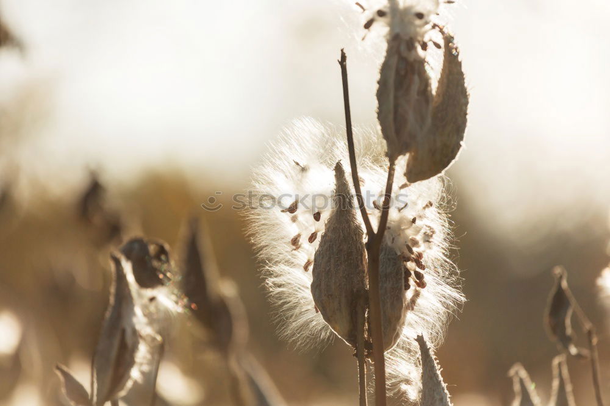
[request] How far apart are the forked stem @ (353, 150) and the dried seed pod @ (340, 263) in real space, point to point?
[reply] It comes to 6.4 cm.
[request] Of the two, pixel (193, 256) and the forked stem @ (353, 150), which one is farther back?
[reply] It would be pixel (193, 256).
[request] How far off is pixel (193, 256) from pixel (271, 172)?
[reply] roughly 12.9 cm
